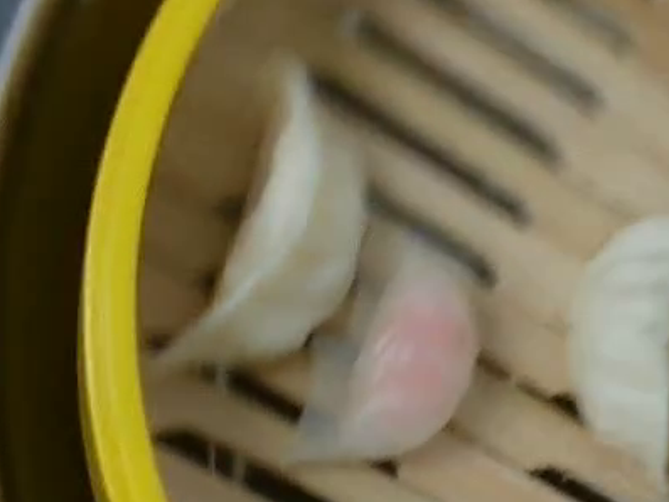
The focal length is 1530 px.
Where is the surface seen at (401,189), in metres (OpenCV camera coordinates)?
(0.014, -0.013, 0.326)

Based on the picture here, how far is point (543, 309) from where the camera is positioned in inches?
12.63

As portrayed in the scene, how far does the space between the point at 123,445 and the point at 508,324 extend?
89mm

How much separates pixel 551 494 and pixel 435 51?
0.097 m

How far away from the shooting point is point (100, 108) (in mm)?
303

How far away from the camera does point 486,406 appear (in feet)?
1.046

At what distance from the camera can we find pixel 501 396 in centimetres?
31.9

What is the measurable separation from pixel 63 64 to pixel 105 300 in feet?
0.176

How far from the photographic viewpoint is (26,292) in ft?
0.944

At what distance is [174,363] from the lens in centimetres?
30.2

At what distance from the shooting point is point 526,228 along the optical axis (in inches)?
12.80

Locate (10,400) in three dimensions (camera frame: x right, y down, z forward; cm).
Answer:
(-5.4, 2.6, 27.8)

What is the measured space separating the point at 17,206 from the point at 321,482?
7.8cm

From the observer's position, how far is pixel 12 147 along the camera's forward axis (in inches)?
11.60

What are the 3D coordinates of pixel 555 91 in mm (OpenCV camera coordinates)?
(47, -35, 330)

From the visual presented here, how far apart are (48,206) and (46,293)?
1.7cm

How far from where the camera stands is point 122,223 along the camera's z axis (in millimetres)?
272
